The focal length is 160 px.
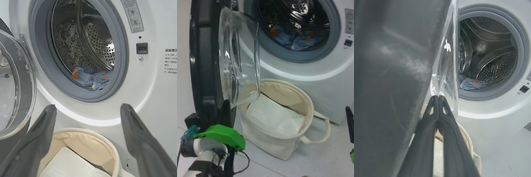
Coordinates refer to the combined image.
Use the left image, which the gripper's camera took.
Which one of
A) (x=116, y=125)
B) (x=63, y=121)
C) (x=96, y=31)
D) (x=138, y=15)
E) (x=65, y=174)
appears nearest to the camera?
(x=138, y=15)

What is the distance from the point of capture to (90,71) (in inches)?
23.33

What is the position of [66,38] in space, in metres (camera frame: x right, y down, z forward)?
(-0.089, -0.202, 0.649)

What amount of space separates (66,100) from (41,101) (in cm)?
11.7

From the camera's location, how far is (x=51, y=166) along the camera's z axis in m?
0.558

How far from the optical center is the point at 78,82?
59.6 centimetres

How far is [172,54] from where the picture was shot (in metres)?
0.287

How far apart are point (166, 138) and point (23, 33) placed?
1.732 feet

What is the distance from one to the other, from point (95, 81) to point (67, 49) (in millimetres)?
189

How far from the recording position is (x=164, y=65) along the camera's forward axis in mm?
305

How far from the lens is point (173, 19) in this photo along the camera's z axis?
26.1 cm

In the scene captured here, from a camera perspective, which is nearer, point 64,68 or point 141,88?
point 141,88

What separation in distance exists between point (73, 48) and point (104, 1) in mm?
365

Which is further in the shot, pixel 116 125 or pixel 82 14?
pixel 82 14

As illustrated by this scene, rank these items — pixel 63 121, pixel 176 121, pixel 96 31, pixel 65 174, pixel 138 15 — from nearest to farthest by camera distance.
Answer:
pixel 138 15 < pixel 176 121 < pixel 65 174 < pixel 63 121 < pixel 96 31

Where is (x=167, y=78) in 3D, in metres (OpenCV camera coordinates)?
(0.155, -0.019, 0.314)

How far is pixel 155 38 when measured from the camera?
0.297m

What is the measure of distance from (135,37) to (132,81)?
0.357ft

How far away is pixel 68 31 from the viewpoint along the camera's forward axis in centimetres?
67.3

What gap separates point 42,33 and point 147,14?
1.151 ft

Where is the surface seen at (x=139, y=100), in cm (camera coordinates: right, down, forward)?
(12.6, 3.0, 39.6)

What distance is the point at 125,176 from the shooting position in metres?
0.412

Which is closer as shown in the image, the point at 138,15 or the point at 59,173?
the point at 138,15
